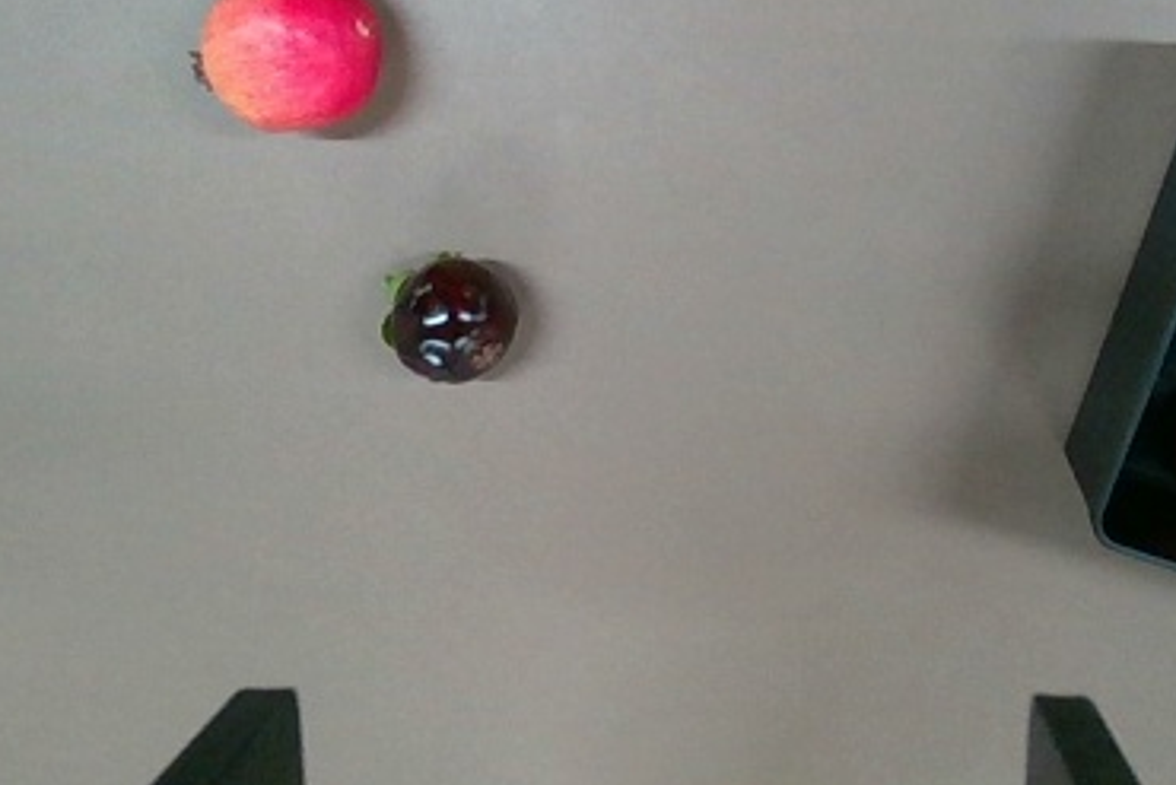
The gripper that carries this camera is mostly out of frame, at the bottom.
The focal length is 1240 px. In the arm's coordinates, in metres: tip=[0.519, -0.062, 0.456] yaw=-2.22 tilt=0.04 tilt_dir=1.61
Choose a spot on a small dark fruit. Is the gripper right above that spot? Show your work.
Small dark fruit: pixel (452, 319)
Spot straight below the gripper: (753, 310)
Offset right in the picture ≈ -0.139 m
Offset up in the picture ≈ 0.003 m
Picture right, in the arm's axes = (cos(yaw), sin(yaw)) = (cos(-2.22), sin(-2.22)) = (-0.605, -0.797)
Picture up, in the arm's axes = (-sin(yaw), cos(yaw)) = (0.797, -0.605)
Move = offset right × picture right + offset up × picture up = -0.139 × (-0.605, -0.797) + 0.003 × (0.797, -0.605) = (0.086, 0.109) m
New position = tip + move = (0.519, -0.062) + (0.086, 0.109) = (0.605, 0.047) m
Length of the move = √(0.086² + 0.109²) = 0.139 m
Lined up (within 0.02 m)? 0.139 ≥ 0.02, so no
